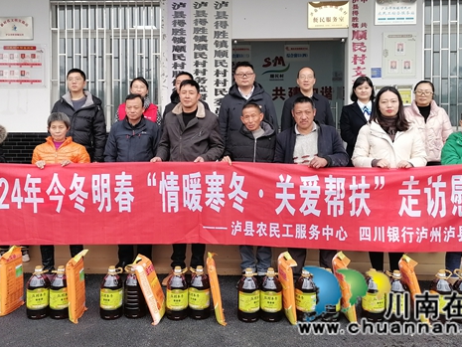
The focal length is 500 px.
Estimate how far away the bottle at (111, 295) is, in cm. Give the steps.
Endpoints: (112, 265), (110, 319)
True span: about 37.6 cm
Apparent span = sqrt((112 - 110)^2 + (319 - 265)^2) = 54 px
Depth = focal length * true span / apparent span = 500 * 37.6 / 54 = 348.1 cm
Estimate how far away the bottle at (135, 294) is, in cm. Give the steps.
Endpoints: (132, 265), (132, 318)
True span: about 36.8 cm
Apparent span = 318 - 265 = 53 px
Depth = focal length * true span / apparent span = 500 * 36.8 / 53 = 347.2 cm
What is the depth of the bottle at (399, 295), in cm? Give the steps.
Endpoints: (398, 270), (396, 320)
True span: about 34.1 cm
Apparent span = sqrt((398 - 396)^2 + (320 - 270)^2) = 50 px
Depth = focal length * true span / apparent span = 500 * 34.1 / 50 = 341.0 cm
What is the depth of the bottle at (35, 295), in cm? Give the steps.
Endpoints: (36, 265), (36, 319)
True span: about 37.1 cm
Apparent span = 319 - 265 = 54 px
Depth = focal length * true span / apparent span = 500 * 37.1 / 54 = 343.5 cm
